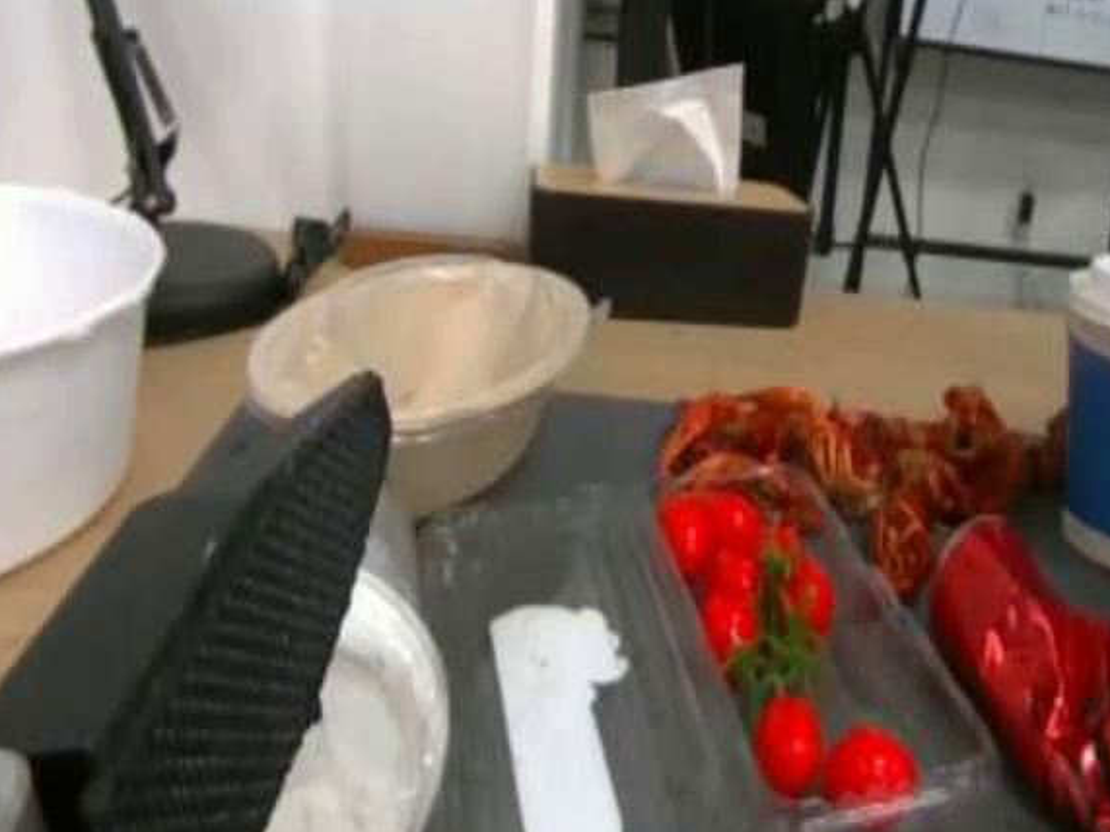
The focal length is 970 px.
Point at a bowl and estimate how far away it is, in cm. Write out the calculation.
Position in the image: (465, 339)
Edges: (329, 288), (535, 427)
Apparent size = sqrt((535 - 329)**2 + (427 - 288)**2) = 249 px
Physical size ~ 13.1 cm
Depth = focal length * physical size / apparent size = 970 * 13.1 / 249 = 51.0 cm
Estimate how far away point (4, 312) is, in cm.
53.3
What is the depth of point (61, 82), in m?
0.79
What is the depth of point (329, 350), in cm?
50.8
